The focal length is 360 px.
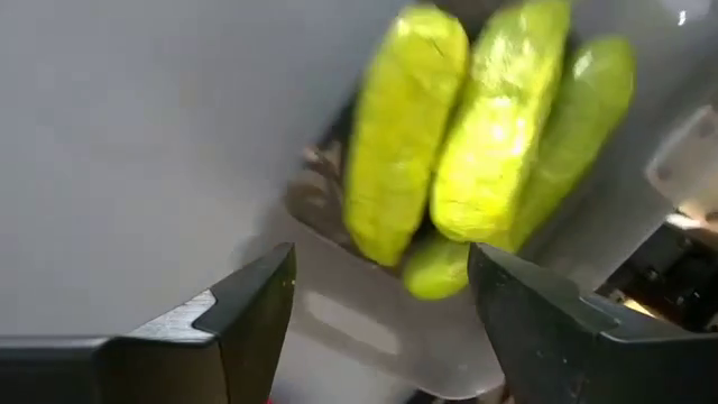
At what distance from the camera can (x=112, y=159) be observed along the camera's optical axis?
0.194 meters

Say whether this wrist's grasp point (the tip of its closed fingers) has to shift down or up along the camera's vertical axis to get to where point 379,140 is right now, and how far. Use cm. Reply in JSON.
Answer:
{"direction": "up", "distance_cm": 4.4}

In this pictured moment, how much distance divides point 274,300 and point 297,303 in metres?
0.166

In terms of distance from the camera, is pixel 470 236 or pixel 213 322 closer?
pixel 213 322

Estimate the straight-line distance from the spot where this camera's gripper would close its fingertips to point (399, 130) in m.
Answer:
0.061

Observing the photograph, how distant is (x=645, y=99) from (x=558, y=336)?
8.72 inches

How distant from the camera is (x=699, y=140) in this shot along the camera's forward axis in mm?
223

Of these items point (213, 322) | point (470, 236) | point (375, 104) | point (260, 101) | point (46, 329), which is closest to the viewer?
point (213, 322)

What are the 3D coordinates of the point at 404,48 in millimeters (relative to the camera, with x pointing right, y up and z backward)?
(17, 57, -135)

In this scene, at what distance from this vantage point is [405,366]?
27.7 cm

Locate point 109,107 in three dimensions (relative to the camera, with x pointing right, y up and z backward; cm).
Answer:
(-12.7, 4.9, -18.4)

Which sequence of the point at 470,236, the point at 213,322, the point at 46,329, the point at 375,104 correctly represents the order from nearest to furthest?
the point at 213,322, the point at 375,104, the point at 470,236, the point at 46,329

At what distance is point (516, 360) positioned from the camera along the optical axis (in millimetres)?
82

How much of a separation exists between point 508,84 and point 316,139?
0.102 metres

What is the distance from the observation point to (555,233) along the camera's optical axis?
9.72 inches

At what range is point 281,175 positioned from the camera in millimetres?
210

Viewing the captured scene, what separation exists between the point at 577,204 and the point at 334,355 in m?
0.196

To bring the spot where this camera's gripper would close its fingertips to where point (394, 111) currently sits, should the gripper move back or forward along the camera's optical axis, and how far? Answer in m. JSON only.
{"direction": "forward", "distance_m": 0.034}

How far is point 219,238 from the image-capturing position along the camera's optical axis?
21.8cm

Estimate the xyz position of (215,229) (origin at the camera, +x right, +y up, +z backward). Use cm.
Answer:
(-8.4, -1.6, -21.6)

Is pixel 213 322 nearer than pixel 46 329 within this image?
Yes

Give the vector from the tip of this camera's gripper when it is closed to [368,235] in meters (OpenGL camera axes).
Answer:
(-0.006, 0.004, -0.058)

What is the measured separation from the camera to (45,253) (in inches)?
8.25

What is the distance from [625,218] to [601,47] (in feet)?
0.351

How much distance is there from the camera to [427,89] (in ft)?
0.466

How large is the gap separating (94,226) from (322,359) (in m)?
0.170
